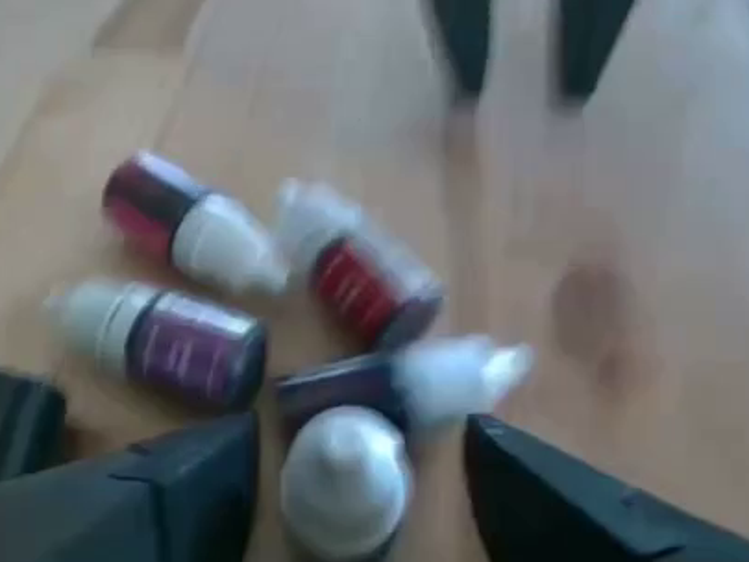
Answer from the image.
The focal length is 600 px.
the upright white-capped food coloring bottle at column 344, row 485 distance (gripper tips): 3.2 cm
